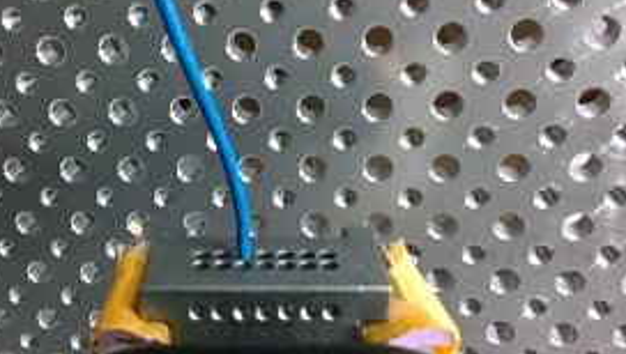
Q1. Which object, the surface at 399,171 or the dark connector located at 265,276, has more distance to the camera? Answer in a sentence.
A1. Comparing how far the surface at 399,171 and the dark connector located at 265,276 are from the camera, the farther is the surface at 399,171.

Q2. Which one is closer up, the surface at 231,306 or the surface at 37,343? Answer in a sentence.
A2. In this photo, of the surface at 231,306 and the surface at 37,343, the one closer to the camera is the surface at 231,306.

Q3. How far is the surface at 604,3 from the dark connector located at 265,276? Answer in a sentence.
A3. From the surface at 604,3 to the dark connector located at 265,276 it is 13.3 cm.

